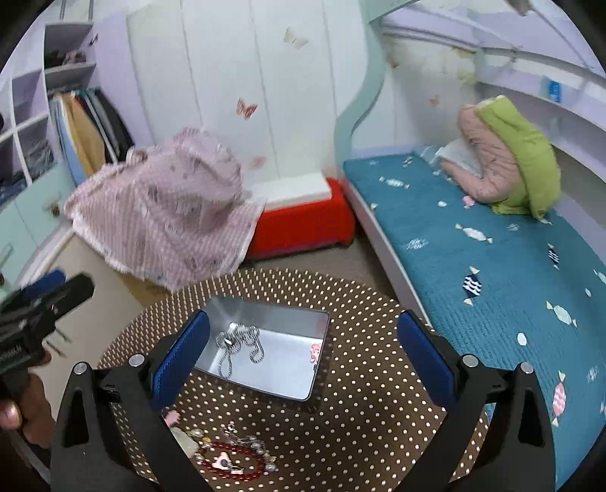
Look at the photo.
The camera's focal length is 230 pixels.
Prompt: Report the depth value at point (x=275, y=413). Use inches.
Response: 8 in

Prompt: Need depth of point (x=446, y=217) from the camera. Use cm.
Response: 85 cm

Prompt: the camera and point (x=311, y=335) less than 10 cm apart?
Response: no

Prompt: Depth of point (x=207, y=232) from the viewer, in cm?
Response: 106 cm

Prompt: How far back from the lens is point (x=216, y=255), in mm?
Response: 994 mm

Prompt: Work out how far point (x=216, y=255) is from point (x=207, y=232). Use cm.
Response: 14 cm

